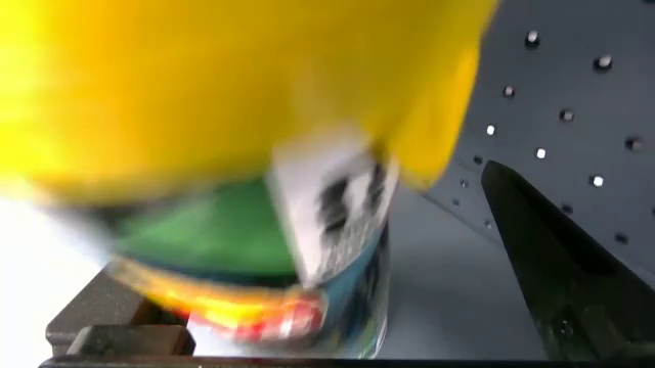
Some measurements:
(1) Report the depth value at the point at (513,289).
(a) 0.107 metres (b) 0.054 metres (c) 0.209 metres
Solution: c
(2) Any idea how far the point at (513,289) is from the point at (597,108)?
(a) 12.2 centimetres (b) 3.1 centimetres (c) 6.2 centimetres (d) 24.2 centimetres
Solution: a
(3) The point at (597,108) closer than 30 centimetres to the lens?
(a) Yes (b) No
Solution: a
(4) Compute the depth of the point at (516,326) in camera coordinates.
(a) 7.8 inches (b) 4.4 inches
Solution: a
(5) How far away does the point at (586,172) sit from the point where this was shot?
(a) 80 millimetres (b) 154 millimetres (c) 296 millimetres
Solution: b
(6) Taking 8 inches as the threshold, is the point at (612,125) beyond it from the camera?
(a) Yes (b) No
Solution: b
